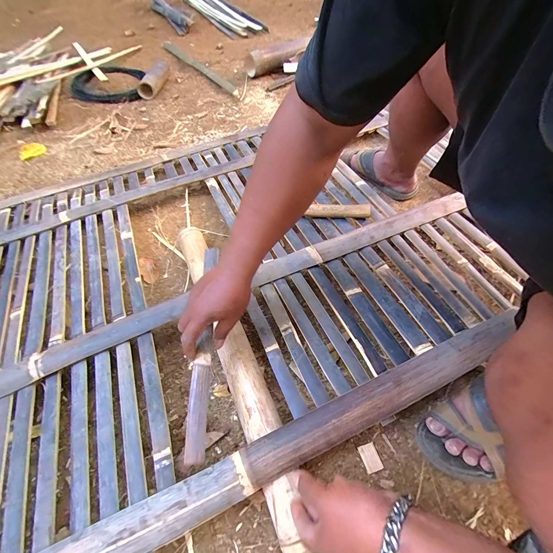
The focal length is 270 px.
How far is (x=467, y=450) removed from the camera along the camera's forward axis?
40.4 cm

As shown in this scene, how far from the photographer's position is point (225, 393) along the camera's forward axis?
1.618 ft

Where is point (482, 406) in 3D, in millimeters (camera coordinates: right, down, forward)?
(312, 197, 415)

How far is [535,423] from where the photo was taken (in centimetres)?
16.2

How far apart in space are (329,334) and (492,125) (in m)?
0.357

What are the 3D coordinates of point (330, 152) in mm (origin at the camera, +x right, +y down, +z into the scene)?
(65, -149, 329)

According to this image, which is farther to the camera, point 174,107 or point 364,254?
point 174,107

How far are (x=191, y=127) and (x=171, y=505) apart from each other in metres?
1.056

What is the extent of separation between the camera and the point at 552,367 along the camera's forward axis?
16.6 centimetres

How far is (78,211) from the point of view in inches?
27.67

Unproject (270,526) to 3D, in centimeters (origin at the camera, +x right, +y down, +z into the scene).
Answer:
(-0.8, 35.2, 38.7)

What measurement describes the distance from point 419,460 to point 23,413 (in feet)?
2.041

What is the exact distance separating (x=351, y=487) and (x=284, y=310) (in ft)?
0.934

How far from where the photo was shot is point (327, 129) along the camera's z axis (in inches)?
12.16

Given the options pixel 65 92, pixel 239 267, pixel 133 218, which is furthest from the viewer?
pixel 65 92

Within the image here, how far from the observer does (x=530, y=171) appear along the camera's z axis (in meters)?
0.184

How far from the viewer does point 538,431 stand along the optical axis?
0.157m

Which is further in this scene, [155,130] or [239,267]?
[155,130]

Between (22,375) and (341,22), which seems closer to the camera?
(341,22)

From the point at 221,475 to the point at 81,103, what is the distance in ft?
4.638

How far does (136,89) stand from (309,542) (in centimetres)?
150.7

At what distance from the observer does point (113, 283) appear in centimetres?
56.4

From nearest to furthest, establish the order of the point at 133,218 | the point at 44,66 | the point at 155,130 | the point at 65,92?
the point at 133,218 → the point at 155,130 → the point at 65,92 → the point at 44,66
